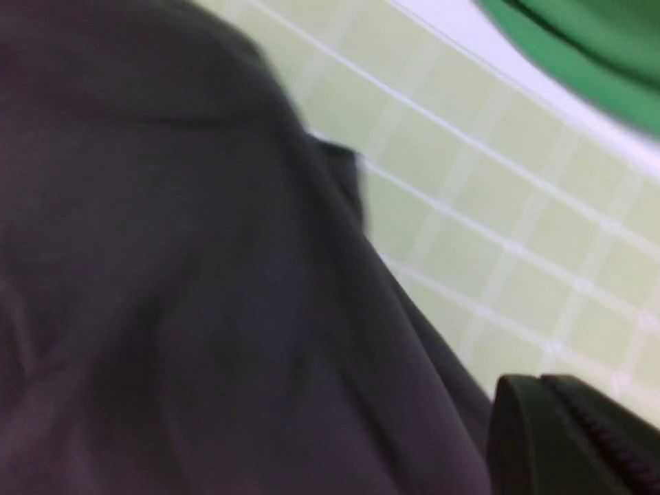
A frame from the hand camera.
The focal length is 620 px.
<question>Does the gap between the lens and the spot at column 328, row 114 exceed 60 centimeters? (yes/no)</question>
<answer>no</answer>
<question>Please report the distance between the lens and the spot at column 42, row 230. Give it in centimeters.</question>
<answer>The spot at column 42, row 230 sits about 26.8 centimeters away.</answer>
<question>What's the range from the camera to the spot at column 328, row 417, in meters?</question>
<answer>It's about 0.301 meters away.</answer>
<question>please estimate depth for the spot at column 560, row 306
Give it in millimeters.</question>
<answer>About 337 millimeters.</answer>
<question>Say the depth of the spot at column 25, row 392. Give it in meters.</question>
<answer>The camera is 0.264 meters from the spot at column 25, row 392.</answer>
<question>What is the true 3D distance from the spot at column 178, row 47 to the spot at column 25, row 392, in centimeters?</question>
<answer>Around 16.6 centimeters.</answer>
